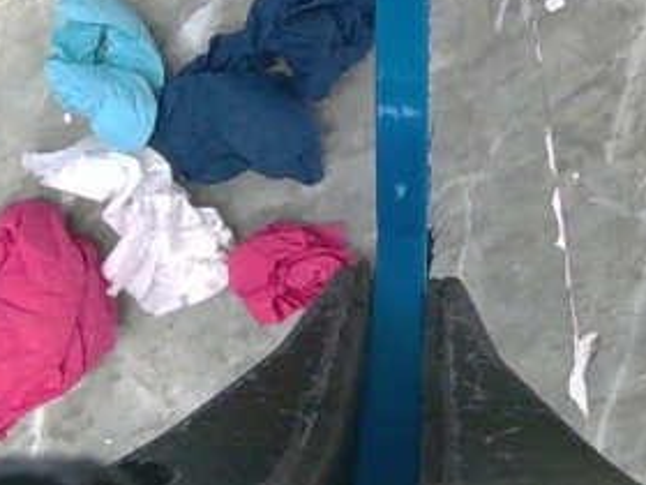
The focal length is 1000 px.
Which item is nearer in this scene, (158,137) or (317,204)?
(158,137)

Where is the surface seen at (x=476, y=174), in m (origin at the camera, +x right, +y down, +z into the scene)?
(0.054, -0.024, 0.342)

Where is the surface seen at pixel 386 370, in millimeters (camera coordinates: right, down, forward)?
(7, 13, 103)

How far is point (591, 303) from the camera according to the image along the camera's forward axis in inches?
14.12

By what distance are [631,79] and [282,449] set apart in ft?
0.964

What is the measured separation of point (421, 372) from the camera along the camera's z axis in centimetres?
10.3

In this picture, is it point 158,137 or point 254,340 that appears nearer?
point 158,137

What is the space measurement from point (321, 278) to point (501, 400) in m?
0.232

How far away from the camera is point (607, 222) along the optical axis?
0.354 metres

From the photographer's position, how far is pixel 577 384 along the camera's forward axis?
36.4 centimetres

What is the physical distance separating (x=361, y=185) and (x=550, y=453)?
0.845 feet

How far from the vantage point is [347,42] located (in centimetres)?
30.5

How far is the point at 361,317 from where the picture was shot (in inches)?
4.67

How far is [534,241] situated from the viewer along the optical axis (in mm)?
350

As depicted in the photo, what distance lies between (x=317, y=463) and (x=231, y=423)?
13 mm

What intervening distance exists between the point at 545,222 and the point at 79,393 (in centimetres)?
16.6

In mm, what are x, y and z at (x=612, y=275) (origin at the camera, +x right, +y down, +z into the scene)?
(107, 12, 358)

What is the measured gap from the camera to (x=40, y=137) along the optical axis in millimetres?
317

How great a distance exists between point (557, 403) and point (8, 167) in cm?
20.5

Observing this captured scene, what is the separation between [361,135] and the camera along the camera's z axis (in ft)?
1.093
